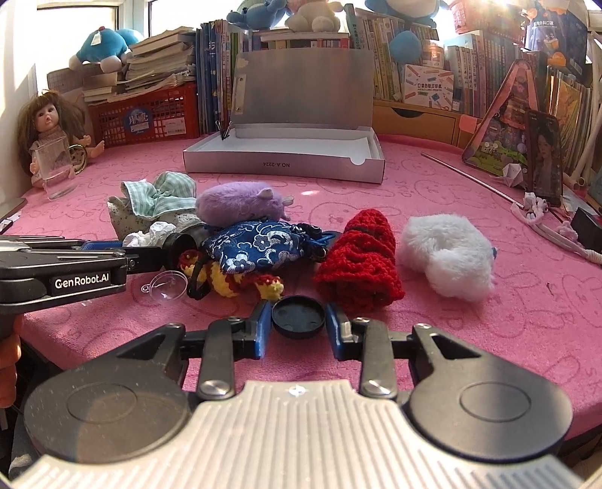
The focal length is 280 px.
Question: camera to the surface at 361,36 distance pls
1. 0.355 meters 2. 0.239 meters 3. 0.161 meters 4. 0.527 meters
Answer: 4. 0.527 meters

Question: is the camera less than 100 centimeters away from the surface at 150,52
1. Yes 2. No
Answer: 1. Yes

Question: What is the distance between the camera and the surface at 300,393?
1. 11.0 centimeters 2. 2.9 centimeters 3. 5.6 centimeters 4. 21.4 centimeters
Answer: 3. 5.6 centimeters

